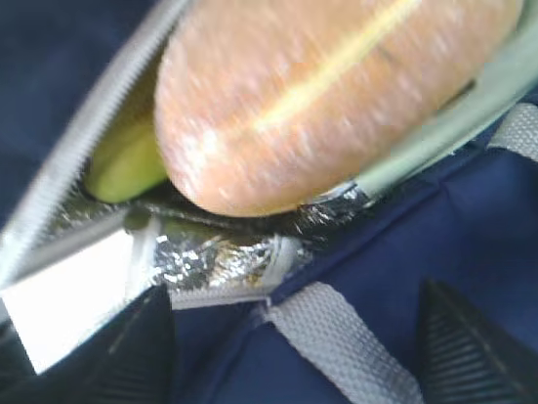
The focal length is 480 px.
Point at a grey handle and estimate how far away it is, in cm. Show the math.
Pixel: (345, 363)
Edge pixels: (348, 398), (391, 355)
Size in the image = sqrt((391 - 348)^2 + (398 - 355)^2) = 61 px
Physical size ≈ 1.5 cm
Depth = focal length * physical size / size in the image = 480 * 1.5 / 61 = 11.8 cm
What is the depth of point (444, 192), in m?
0.150
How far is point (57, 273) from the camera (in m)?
0.308
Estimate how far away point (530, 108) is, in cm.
15.5
